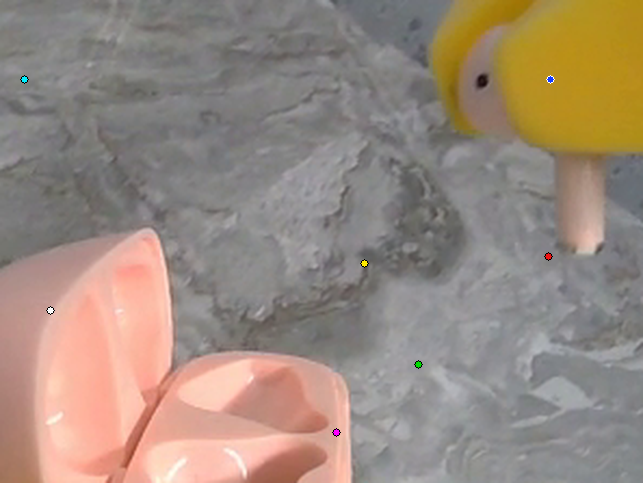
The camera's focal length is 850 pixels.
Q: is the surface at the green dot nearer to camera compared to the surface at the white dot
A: no
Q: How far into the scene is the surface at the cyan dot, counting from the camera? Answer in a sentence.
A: I'd say 430 mm.
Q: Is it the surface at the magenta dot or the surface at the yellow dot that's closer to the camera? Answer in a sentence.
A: The surface at the magenta dot is the nearer one.
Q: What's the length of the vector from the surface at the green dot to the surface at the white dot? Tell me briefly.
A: Around 348 mm, point to point.
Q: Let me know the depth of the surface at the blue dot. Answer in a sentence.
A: The surface at the blue dot sits about 95 mm away.
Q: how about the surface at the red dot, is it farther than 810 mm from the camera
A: no
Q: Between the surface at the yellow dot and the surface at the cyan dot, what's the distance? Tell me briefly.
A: 203 mm
